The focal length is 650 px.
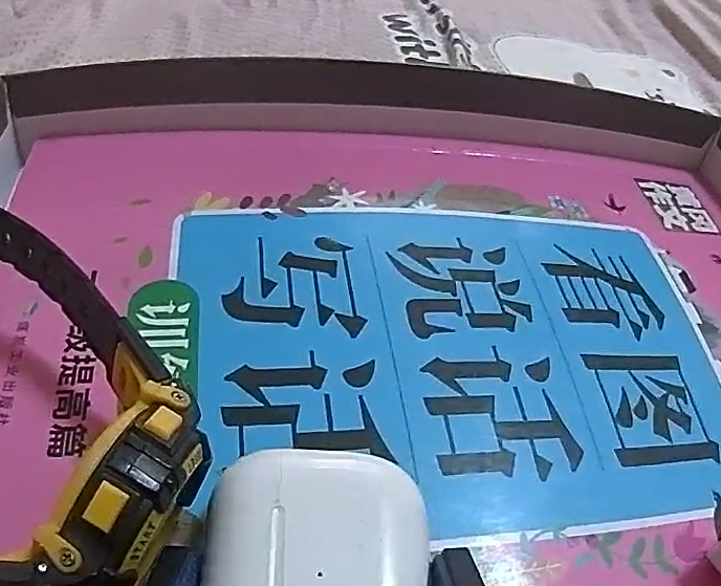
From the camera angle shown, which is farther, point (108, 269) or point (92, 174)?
point (92, 174)

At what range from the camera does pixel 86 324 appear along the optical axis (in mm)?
133

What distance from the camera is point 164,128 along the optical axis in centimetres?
22.7

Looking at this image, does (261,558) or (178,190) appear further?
(178,190)

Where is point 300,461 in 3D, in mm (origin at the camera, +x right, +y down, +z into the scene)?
(-11, 31, 117)

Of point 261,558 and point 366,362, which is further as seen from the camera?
point 366,362

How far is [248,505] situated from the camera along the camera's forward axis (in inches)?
4.25

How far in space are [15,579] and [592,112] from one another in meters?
0.257

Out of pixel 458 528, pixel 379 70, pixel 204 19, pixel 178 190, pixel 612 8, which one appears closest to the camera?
pixel 458 528

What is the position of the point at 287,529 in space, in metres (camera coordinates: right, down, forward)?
(-0.012, 0.041, 0.106)

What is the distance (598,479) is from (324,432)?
7.1 cm

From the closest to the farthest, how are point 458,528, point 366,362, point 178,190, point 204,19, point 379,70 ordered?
1. point 458,528
2. point 366,362
3. point 178,190
4. point 379,70
5. point 204,19

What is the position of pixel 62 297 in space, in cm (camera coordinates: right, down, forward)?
(-6.8, -0.1, 13.7)

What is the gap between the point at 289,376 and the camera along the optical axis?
0.530ft

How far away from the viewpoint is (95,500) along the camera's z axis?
88 millimetres

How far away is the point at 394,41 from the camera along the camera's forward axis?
12.68 inches

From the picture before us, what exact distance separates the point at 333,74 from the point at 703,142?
0.171 metres

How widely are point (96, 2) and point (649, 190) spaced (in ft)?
0.962

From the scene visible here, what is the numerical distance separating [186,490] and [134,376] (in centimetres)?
2.6

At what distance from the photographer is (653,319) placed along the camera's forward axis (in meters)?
0.198

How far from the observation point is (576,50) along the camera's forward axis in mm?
364

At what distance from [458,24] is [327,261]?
228 mm

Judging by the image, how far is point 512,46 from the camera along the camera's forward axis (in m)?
0.346
